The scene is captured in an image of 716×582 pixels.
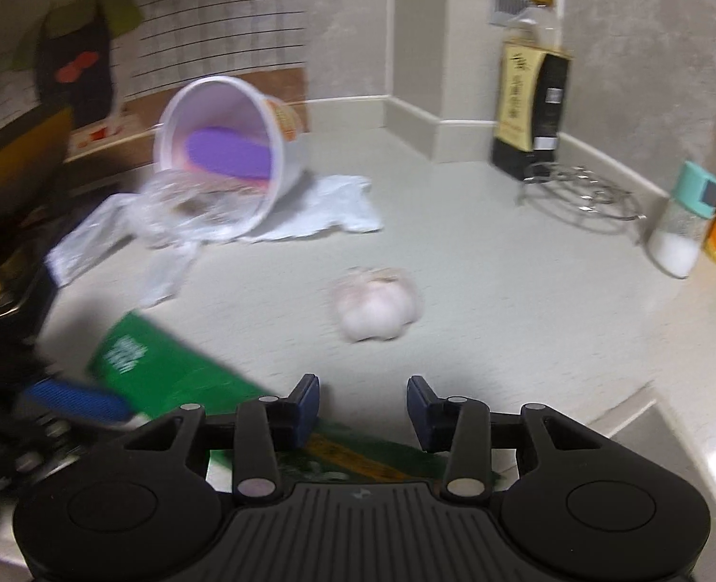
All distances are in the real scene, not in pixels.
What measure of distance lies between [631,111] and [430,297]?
38.0 centimetres

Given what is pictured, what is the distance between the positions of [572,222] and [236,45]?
54.1 cm

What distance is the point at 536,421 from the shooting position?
8.1 cm

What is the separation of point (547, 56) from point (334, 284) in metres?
0.356

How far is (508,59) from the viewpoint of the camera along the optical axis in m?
0.347

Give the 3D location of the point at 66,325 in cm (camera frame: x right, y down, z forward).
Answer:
(-24.1, 2.7, 22.0)

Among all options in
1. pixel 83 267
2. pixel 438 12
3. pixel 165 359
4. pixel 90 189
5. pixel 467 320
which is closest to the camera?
pixel 165 359

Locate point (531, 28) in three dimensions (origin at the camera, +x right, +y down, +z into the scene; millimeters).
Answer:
(220, -340, 323)

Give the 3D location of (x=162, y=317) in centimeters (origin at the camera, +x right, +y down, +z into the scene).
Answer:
(-14.1, 1.9, 22.8)

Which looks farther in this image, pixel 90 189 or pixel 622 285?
pixel 90 189

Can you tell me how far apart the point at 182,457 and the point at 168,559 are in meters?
0.030

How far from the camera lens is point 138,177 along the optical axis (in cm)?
45.6

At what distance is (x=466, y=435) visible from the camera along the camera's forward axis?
0.255ft

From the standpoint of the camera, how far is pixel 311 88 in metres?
0.526

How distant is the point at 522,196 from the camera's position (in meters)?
0.374

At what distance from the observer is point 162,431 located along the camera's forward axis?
0.079 m

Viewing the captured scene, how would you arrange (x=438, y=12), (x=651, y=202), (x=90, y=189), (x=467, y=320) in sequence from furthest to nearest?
(x=90, y=189) > (x=438, y=12) > (x=651, y=202) > (x=467, y=320)

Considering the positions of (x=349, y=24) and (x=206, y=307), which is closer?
(x=206, y=307)

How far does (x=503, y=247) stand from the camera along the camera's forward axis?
0.292 meters

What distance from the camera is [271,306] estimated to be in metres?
0.237

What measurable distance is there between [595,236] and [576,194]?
0.090 meters

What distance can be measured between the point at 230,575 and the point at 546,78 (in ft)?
1.530

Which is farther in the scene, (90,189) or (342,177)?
(90,189)
